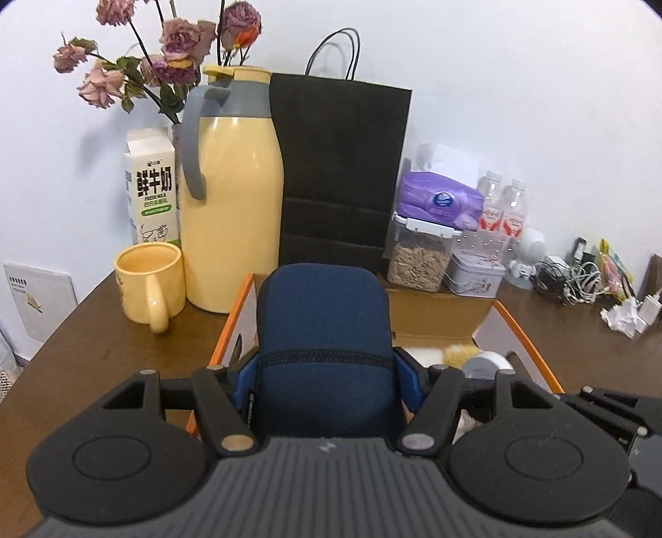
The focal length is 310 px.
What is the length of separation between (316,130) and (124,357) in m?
0.412

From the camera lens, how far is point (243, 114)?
0.310 metres

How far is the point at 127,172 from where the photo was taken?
387mm

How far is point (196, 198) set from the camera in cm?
31.7

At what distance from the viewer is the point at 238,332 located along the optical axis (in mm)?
295

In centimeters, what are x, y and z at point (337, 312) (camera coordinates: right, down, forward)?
(0.4, 1.6, 14.0)

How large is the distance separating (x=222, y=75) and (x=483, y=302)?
433mm

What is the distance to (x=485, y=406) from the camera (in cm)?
8.9

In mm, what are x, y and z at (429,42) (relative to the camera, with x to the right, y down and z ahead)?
(191, -444, 439)

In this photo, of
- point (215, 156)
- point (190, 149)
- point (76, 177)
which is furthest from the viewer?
point (76, 177)

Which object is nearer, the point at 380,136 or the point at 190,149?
the point at 190,149

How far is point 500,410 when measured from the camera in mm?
69

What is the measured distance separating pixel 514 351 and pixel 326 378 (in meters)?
0.305

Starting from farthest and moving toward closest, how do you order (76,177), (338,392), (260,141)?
1. (76,177)
2. (260,141)
3. (338,392)

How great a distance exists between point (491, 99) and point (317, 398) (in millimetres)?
642

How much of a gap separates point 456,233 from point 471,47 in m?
0.390

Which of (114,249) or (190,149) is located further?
(114,249)

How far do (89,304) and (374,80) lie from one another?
2.003 ft

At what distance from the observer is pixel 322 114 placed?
0.425 metres

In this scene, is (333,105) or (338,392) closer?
(338,392)

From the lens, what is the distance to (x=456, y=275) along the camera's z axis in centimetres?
53.0

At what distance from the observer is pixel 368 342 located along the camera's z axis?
133mm

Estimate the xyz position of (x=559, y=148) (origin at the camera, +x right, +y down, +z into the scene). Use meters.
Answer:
(0.532, -0.296, 0.520)
